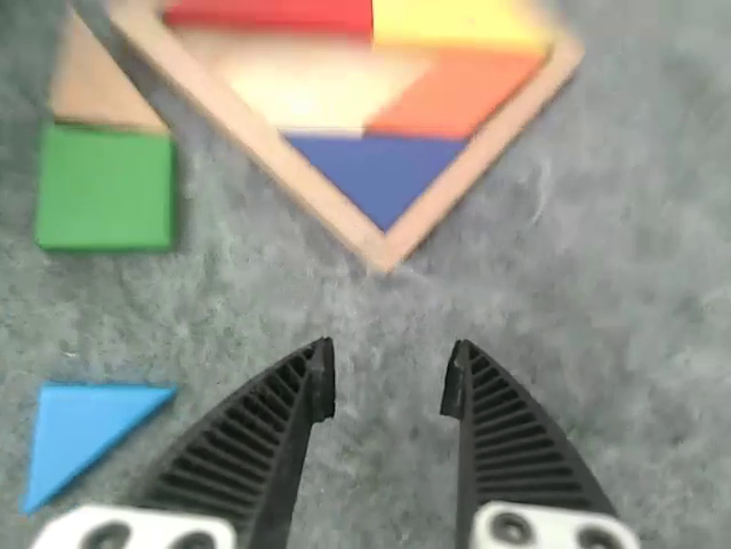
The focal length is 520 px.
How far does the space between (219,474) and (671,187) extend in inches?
7.55

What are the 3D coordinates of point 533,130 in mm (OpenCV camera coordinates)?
(63, -50, 189)

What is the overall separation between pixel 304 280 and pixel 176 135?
6.1cm

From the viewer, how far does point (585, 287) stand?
186 millimetres

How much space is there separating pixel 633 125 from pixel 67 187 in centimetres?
19.6

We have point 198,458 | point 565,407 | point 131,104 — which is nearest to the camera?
point 198,458

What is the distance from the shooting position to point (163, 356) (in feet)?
0.512

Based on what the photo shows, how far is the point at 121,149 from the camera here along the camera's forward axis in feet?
0.502

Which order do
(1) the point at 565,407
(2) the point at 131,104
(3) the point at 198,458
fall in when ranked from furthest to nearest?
(1) the point at 565,407
(2) the point at 131,104
(3) the point at 198,458

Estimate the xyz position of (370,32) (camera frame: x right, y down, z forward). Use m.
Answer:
(0.003, -0.080, 0.177)

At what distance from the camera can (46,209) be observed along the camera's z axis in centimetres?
14.6

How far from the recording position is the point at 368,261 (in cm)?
16.8

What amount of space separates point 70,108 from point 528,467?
0.152 m

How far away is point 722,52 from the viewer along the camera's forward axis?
21.1 centimetres

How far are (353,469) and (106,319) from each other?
0.088 metres

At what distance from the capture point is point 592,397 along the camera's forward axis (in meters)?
0.181

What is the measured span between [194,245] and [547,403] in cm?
12.8

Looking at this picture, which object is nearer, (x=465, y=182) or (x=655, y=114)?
(x=465, y=182)

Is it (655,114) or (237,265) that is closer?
(237,265)

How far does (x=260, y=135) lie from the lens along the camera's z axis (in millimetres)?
161

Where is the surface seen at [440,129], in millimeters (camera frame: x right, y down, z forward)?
(27, -47, 176)

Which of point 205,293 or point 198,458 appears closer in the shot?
point 198,458

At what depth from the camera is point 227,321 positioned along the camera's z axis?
16.1 cm
